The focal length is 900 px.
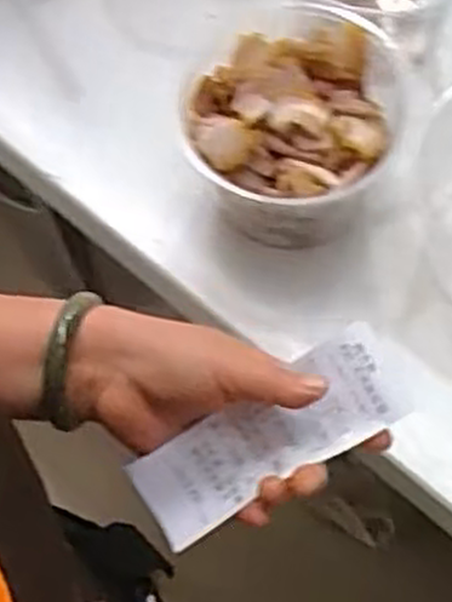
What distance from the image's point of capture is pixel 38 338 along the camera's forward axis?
467mm

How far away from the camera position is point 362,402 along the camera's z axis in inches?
18.46

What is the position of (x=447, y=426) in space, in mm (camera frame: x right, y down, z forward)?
(159, 90, 634)

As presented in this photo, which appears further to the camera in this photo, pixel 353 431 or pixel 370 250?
pixel 370 250

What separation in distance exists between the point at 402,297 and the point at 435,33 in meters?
0.239

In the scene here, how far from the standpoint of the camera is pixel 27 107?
0.747m

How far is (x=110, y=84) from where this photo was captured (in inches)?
29.87

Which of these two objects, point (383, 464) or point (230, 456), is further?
point (383, 464)

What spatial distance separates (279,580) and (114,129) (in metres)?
0.825

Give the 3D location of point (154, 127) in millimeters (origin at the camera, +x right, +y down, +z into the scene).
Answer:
(-58, -141, 741)

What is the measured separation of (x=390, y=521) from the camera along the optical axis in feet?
3.564

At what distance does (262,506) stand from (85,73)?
44.6 cm

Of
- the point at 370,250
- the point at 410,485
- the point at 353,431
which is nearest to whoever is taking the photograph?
the point at 353,431

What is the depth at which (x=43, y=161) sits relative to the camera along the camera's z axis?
2.369 ft

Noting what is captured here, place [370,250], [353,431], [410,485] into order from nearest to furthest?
1. [353,431]
2. [410,485]
3. [370,250]

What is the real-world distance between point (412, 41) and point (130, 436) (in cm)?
45.3

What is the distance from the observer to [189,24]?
800 millimetres

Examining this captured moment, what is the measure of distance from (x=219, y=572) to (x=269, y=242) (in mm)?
800

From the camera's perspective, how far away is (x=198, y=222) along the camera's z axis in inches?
27.82

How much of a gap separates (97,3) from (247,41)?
0.712 ft

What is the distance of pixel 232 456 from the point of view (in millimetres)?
480

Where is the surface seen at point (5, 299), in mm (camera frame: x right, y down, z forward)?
(-115, 0, 476)

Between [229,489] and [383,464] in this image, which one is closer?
[229,489]
